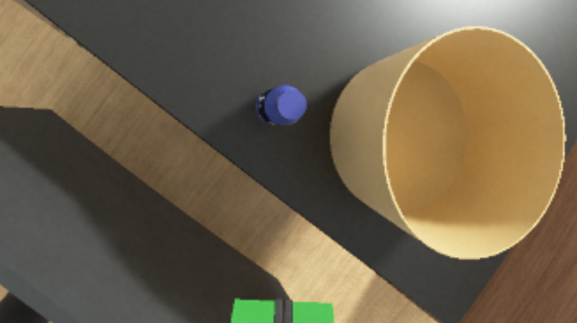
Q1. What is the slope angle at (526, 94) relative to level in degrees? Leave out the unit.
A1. 87

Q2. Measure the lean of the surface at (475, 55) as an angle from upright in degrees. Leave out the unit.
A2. 4

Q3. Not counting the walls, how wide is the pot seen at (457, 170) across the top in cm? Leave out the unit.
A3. 22.5

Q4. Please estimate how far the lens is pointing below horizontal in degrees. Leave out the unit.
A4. 76

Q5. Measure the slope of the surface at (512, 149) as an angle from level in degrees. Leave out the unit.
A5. 86

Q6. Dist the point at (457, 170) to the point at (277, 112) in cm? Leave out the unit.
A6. 29.7

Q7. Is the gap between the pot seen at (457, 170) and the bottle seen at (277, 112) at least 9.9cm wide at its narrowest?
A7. No

